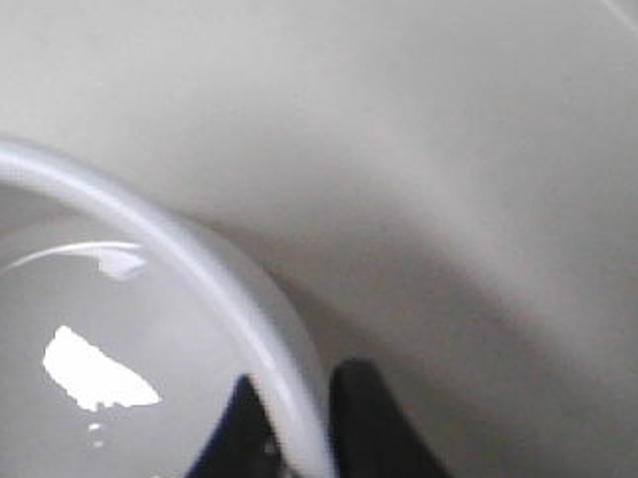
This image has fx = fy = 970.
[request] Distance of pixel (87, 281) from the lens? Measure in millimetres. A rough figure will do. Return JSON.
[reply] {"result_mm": 174}
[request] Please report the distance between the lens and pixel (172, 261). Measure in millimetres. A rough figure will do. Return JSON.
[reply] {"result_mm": 105}
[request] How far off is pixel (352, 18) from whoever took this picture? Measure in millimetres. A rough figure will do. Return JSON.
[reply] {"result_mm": 192}
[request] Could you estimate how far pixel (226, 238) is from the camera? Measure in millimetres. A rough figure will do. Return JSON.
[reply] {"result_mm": 189}
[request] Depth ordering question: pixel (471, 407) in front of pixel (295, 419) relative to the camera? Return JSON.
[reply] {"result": false}
